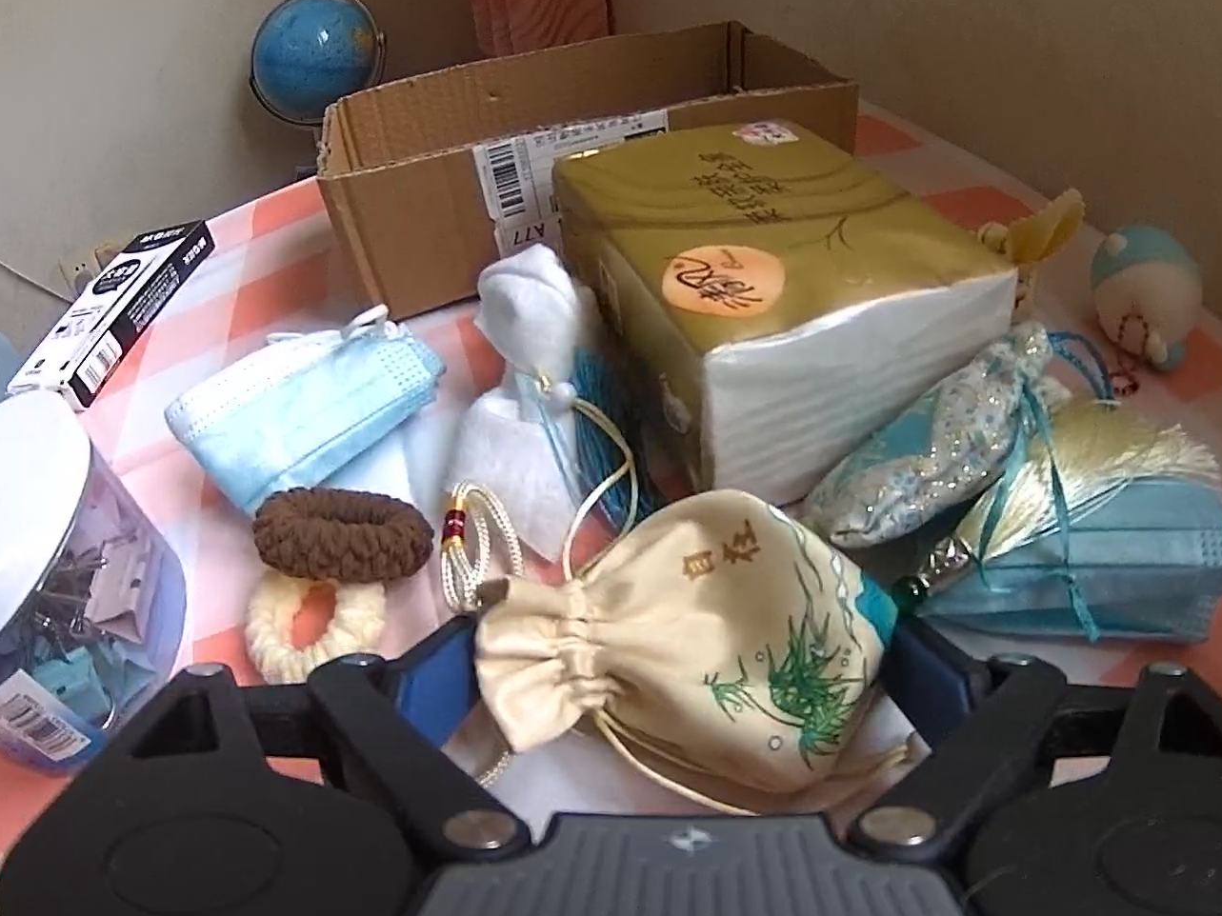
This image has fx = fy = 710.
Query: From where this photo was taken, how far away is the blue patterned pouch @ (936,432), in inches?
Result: Maybe 6.0 inches.
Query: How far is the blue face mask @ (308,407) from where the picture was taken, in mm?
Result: I'd estimate 190 millimeters.
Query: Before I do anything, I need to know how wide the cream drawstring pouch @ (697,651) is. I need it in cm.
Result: I'd say 7.2 centimeters.
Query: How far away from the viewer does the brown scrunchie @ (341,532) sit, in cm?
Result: Looks like 15.9 centimeters.
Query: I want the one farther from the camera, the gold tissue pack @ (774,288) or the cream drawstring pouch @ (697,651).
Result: My answer is the gold tissue pack.
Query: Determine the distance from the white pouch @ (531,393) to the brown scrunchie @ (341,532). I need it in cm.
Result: Looks like 6.5 centimeters.
